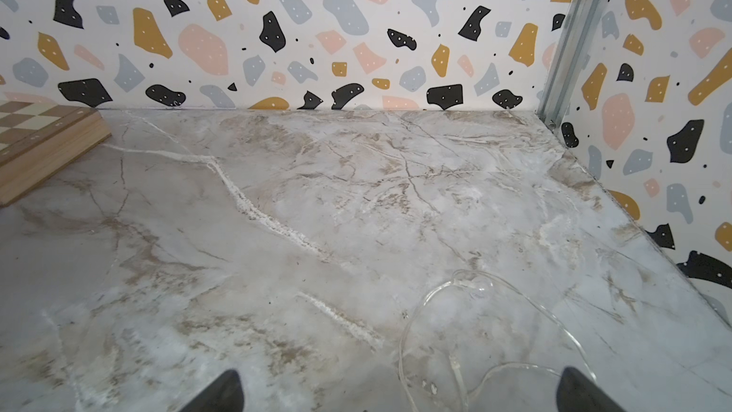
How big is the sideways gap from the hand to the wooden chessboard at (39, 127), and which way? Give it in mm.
347mm to the left, approximately.
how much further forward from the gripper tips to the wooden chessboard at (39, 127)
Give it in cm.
23.6cm more.
